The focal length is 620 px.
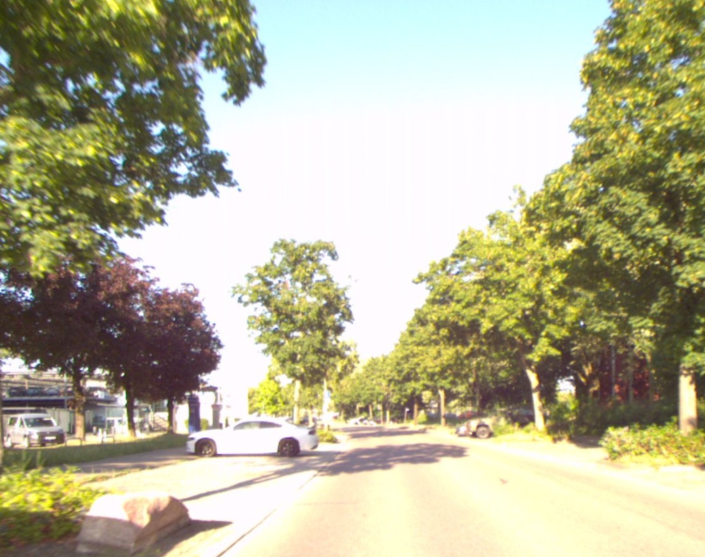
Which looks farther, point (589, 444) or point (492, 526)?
point (589, 444)

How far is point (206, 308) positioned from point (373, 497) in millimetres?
35442

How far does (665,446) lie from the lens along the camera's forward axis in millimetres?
15128

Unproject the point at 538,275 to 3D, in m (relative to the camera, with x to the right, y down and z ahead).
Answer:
(5.87, -0.08, 19.43)

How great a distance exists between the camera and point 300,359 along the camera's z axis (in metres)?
36.1

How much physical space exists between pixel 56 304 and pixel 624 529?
2515cm

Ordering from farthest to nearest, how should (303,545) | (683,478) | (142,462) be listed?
(142,462), (683,478), (303,545)

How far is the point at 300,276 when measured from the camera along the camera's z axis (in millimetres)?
34649

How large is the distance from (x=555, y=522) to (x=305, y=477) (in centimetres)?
857

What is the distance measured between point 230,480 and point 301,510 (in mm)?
5492

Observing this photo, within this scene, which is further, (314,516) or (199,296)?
(199,296)

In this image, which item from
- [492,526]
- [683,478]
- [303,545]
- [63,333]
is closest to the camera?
[303,545]

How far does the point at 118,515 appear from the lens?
21.4 feet

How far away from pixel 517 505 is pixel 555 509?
73 cm

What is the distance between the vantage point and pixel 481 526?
27.1 ft

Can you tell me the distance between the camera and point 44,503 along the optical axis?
23.5ft

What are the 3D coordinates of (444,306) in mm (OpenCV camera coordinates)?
(4880, 1473, 32310)

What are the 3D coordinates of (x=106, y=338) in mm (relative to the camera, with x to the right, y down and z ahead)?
(-12658, 3231, 32979)

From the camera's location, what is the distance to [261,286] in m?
35.1

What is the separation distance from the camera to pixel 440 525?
331 inches

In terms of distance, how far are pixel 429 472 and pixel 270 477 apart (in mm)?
4424

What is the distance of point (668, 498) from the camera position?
437 inches

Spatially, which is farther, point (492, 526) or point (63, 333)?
point (63, 333)
